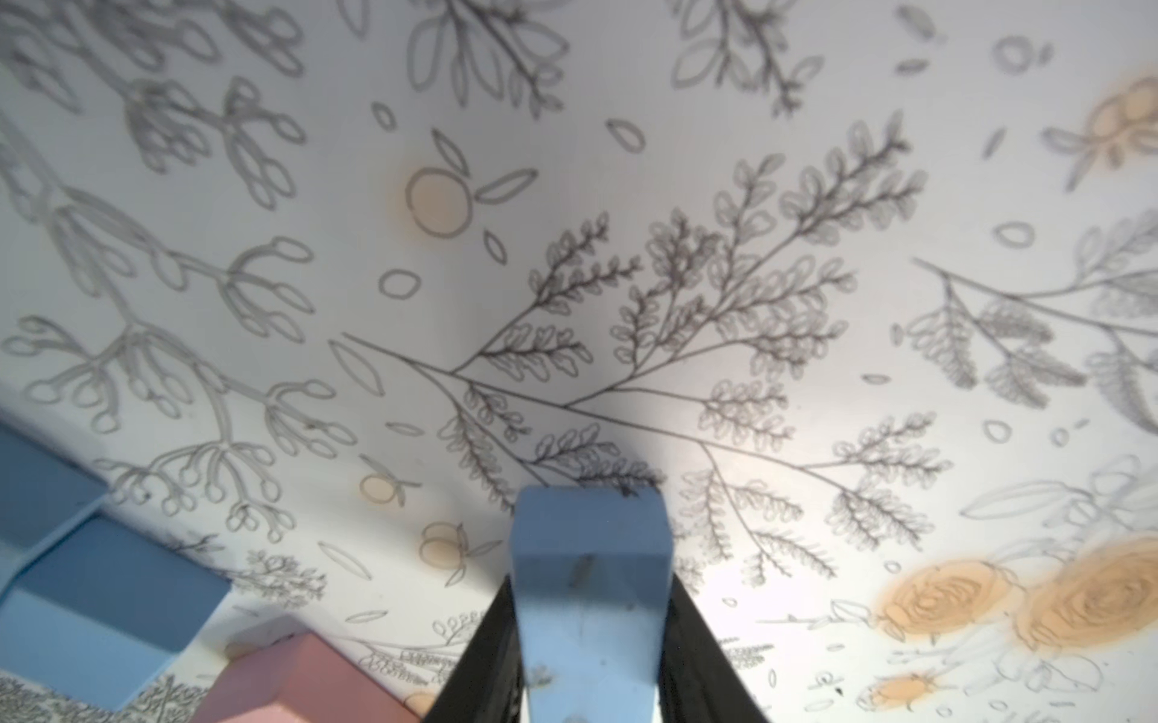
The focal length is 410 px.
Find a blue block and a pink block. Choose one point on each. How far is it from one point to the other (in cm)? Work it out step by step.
Blue block: at (588, 538), depth ≈ 7.3 cm
Pink block: at (291, 684), depth ≈ 9.3 cm
Gap across the image ≈ 7.9 cm
Depth gap = 9.3 - 7.3 = 2.0 cm
Total distance = √(gap across the image² + depth gap²) = √(7.9² + 2.0²) = 8.1 cm
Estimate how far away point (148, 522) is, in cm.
8.5
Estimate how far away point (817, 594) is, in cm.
9.7
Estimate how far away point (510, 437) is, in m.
0.077
